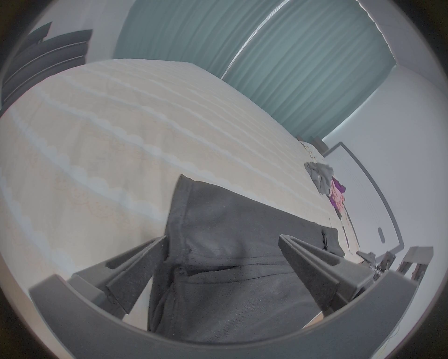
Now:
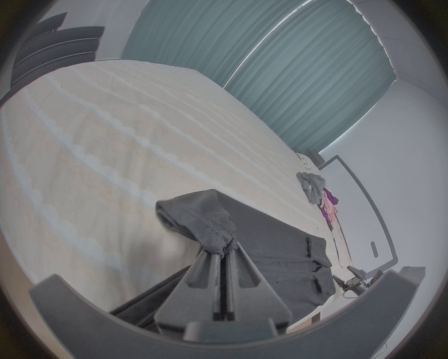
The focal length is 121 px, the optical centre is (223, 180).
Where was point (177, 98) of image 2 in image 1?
[180, 95]
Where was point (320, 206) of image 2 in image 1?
[328, 195]
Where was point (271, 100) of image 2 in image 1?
[271, 89]
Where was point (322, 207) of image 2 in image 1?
[330, 196]
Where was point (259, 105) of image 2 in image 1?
[259, 95]
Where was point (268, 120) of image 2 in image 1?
[270, 110]
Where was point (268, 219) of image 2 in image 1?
[289, 219]
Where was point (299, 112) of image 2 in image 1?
[301, 99]
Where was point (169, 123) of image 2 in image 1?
[178, 124]
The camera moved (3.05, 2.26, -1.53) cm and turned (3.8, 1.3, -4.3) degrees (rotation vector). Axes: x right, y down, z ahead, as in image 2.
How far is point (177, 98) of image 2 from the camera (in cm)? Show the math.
Match in image 1: (180, 95)
Lens distortion: too large to triangulate
Estimated depth ≈ 30.4 cm
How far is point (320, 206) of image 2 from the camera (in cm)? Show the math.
Match in image 1: (328, 195)
Lens distortion: too large to triangulate
Estimated depth ≈ 67.2 cm
